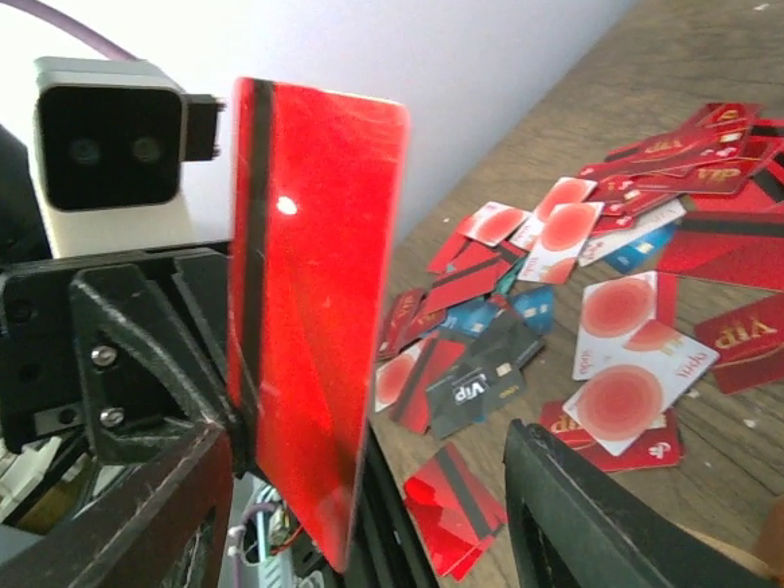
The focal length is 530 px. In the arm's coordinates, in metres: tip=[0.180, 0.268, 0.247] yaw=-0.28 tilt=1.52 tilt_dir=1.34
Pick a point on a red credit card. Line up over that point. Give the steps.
Red credit card: at (318, 154)
Where the gripper would land: (367, 454)
Error right in the picture ≈ 0.027 m (measured parallel to the ground, though from here the point appears left of the landing spot)
Error up in the picture ≈ 0.016 m
Picture right, in the arm's axes = (cos(yaw), sin(yaw)) = (cos(-0.28), sin(-0.28)) = (0.961, -0.276)
Picture up, in the arm's axes = (-sin(yaw), cos(yaw)) = (0.276, 0.961)
Move = error right × picture right + error up × picture up = 0.027 × (0.961, -0.276) + 0.016 × (0.276, 0.961) = (0.030, 0.008) m
New position = tip + move = (0.180, 0.268) + (0.030, 0.008) = (0.210, 0.276) m
Length of the move = √(0.030² + 0.008²) = 0.031 m
Lined up before the move (within 0.02 m)? 0.031 ≥ 0.02, so no
